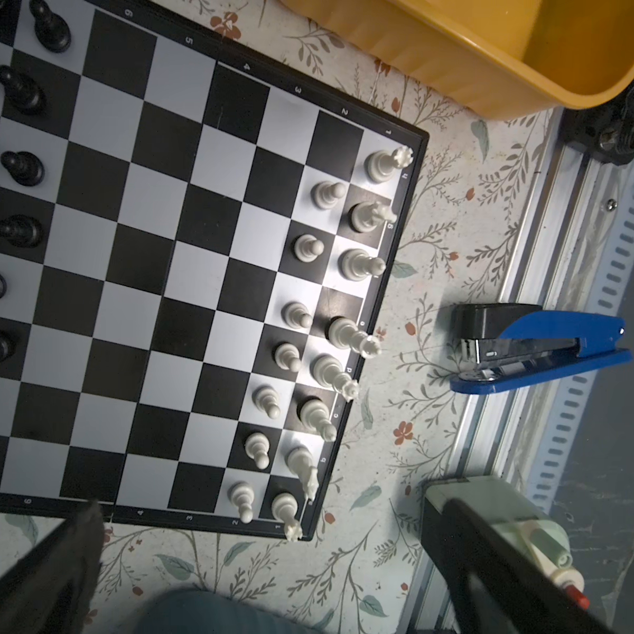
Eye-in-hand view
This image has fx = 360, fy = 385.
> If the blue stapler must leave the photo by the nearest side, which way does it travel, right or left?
right
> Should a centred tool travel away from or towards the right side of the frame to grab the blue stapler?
towards
